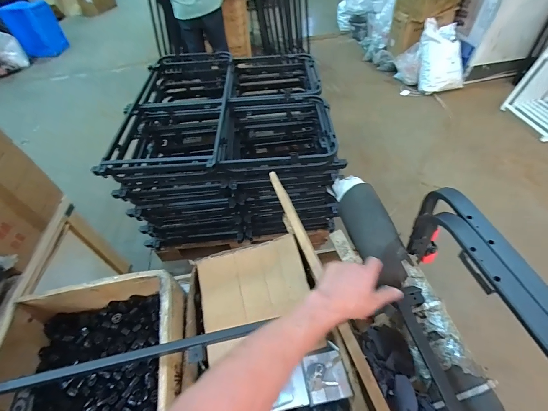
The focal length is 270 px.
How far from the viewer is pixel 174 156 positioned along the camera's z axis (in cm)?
155.6

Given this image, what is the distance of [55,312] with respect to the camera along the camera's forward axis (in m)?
0.653

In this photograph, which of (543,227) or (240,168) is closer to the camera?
(240,168)

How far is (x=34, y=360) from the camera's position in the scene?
0.621 meters

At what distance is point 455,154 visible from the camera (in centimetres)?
206.3

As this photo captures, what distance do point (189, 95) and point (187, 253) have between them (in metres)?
1.084

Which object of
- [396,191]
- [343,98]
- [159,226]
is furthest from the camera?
[343,98]

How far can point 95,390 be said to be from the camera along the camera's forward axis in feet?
2.007

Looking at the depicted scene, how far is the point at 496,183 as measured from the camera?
74.43 inches

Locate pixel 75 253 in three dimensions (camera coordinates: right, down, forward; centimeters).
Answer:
(-84.7, 20.5, 115.4)

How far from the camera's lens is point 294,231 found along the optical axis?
2.296 feet

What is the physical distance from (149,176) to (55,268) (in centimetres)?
54.6

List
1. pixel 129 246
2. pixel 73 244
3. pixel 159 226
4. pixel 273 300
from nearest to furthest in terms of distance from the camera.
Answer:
1. pixel 273 300
2. pixel 73 244
3. pixel 159 226
4. pixel 129 246

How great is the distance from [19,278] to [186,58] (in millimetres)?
1623

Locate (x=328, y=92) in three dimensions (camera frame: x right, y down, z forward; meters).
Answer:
(0.496, -1.023, 2.458)

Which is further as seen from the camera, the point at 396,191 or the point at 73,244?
the point at 396,191

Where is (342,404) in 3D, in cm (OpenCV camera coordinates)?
(14.3, 41.9, 57.1)

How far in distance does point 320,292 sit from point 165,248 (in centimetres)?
126.9

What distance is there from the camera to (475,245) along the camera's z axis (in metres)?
0.420

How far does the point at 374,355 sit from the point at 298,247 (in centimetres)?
27.3

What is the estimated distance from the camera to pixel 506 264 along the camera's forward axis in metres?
0.400

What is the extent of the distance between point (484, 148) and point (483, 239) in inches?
80.19

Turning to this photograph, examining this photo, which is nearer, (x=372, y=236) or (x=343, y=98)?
(x=372, y=236)
